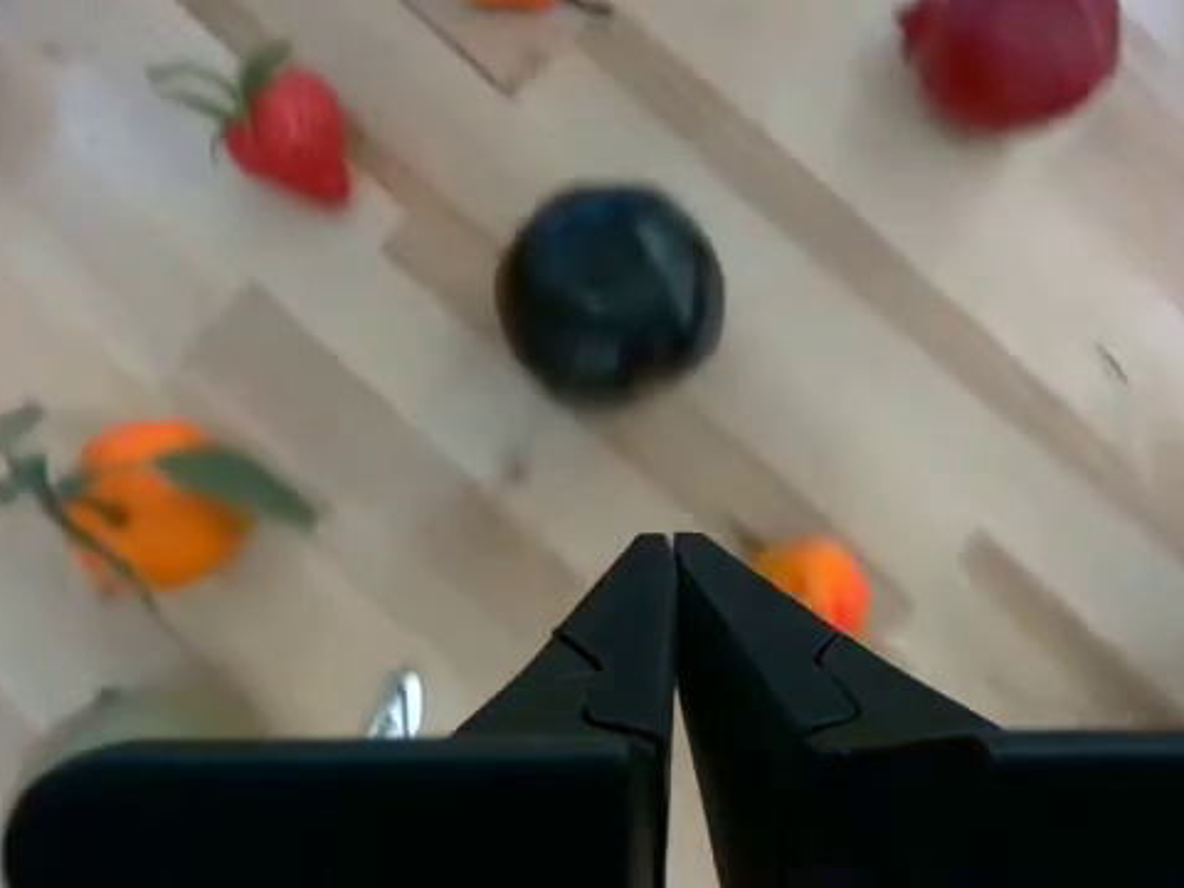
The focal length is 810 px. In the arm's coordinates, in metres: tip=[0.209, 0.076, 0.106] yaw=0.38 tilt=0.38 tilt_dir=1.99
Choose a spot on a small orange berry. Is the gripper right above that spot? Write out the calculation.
Small orange berry: at (827, 585)
Spot straight below the gripper: (653, 511)
Gap right in the image ≈ 0.044 m
Gap up in the image ≈ -0.017 m
Image right, in the arm's axes = (cos(yaw), sin(yaw)) = (cos(0.38), sin(0.38)) = (0.929, 0.371)
Image up, in the arm's axes = (-sin(yaw), cos(yaw)) = (-0.371, 0.929)
Move = gap right * image right + gap up * image up = 0.044 * (0.929, 0.371) + (-0.017) * (-0.371, 0.929) = (0.047, 0.001) m
New position = tip + move = (0.209, 0.076) + (0.047, 0.001) = (0.256, 0.077) m
Length of the move = sqrt(0.047^2 + 0.001^2) = 0.047 m
Lined up (within 0.02 m)? 0.047 >= 0.02, so no
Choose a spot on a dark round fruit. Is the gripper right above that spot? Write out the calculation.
Dark round fruit: at (612, 292)
Spot straight below the gripper: (653, 511)
Gap right in the image ≈ -0.012 m
Gap up in the image ≈ 0.053 m
Image right, in the arm's axes = (cos(yaw), sin(yaw)) = (cos(0.38), sin(0.38)) = (0.929, 0.371)
Image up, in the arm's axes = (-sin(yaw), cos(yaw)) = (-0.371, 0.929)
Move = gap right * image right + gap up * image up = -0.012 * (0.929, 0.371) + 0.053 * (-0.371, 0.929) = (-0.031, 0.045) m
New position = tip + move = (0.209, 0.076) + (-0.031, 0.045) = (0.178, 0.121) m
Length of the move = sqrt((-0.031)^2 + 0.045^2) = 0.055 m
Lined up (within 0.02 m)? 0.055 >= 0.02, so no
